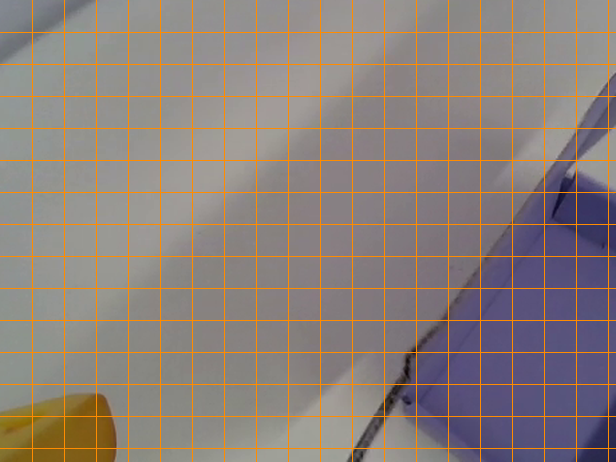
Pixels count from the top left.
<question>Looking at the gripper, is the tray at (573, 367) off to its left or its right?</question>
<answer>right</answer>
